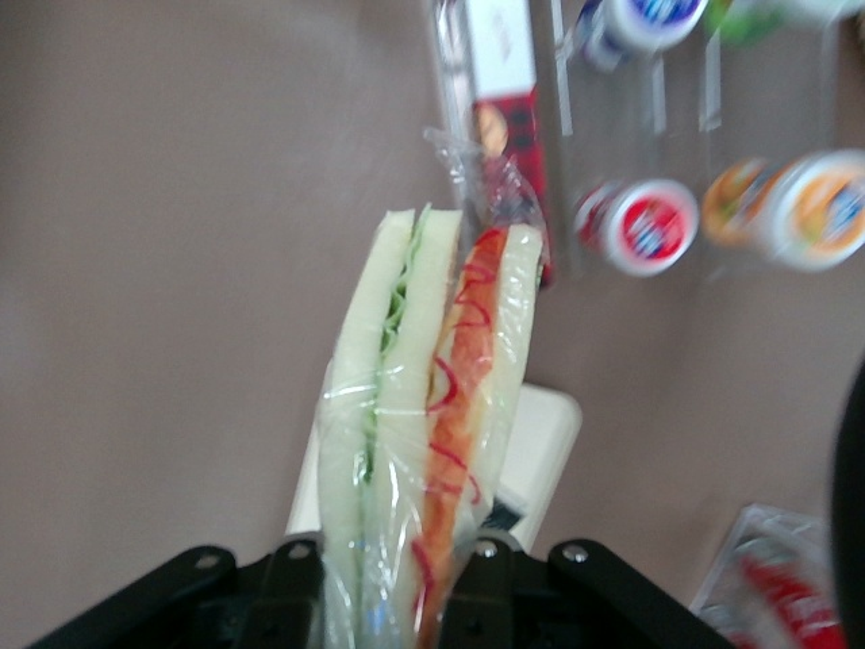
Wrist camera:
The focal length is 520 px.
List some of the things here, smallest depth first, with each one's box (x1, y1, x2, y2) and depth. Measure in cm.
- bottle with orange label: [701, 150, 865, 272]; 26.9 cm
- red and white box: [465, 0, 549, 219]; 35.0 cm
- clear plastic organizer: [432, 0, 837, 279]; 46.7 cm

